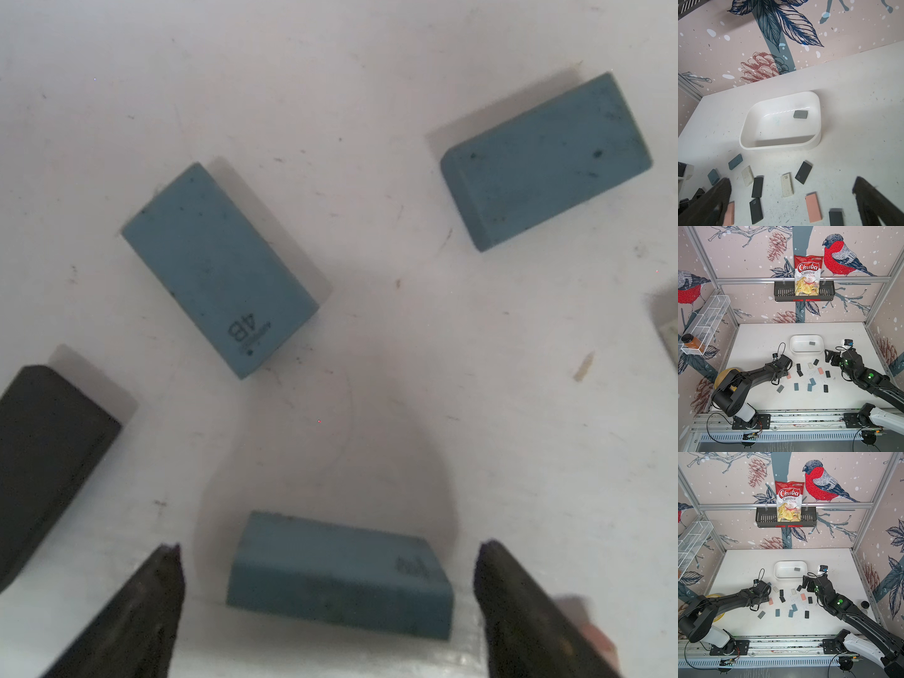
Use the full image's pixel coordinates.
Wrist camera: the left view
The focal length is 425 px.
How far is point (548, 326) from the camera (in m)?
0.11
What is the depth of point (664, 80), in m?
0.11
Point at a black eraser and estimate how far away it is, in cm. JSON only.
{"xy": [14, 481], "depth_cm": 9.8}
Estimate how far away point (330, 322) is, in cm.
10.8
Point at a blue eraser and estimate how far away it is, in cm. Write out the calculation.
Location: (340, 581)
Edges: (233, 557), (453, 593)
Apparent size = √((453 − 233)² + (593 − 557)²) = 223 px
True size ≈ 4.4 cm
Depth = focal length × true size ÷ apparent size = 425 × 4.4 ÷ 223 = 8.4 cm
